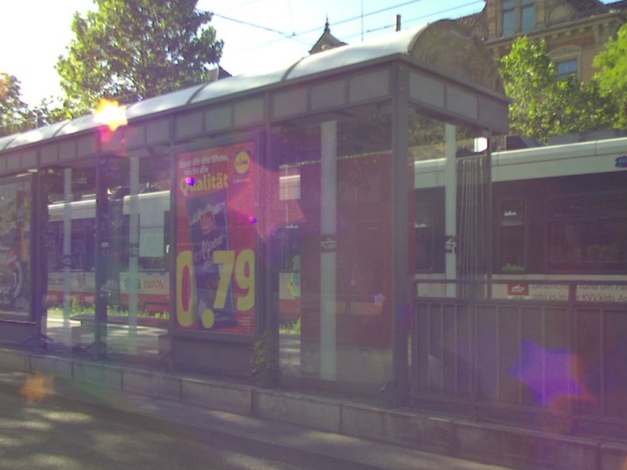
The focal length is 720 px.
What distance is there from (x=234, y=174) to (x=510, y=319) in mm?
2929

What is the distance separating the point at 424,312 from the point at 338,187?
1311 millimetres

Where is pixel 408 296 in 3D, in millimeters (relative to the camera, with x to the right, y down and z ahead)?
(712, 446, 5348)

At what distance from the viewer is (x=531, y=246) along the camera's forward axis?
1181 centimetres

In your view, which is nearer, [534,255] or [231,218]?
[231,218]

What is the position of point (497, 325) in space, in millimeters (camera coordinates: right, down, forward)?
(1231, 587, 4780)

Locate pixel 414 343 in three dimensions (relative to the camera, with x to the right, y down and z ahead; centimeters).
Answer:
(73, 76, 516)

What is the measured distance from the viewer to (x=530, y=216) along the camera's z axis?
465 inches

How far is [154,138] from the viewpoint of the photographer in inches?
296

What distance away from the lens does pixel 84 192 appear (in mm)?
11599

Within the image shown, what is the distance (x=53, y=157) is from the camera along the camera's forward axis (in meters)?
8.80

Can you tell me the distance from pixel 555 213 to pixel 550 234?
1.35ft

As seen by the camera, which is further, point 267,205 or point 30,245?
point 30,245

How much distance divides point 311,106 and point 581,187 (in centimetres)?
680

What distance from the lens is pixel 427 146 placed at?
287 inches

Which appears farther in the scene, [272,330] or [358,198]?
[272,330]

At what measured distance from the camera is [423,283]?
520 cm

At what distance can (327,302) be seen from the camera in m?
5.89

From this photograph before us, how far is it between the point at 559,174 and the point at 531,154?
23.6 inches

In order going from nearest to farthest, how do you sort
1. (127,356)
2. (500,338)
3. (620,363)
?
(620,363), (500,338), (127,356)

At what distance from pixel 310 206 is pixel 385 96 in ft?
3.94

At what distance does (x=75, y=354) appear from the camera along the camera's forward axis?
8.85m

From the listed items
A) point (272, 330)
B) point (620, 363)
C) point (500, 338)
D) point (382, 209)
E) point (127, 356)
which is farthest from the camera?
point (127, 356)
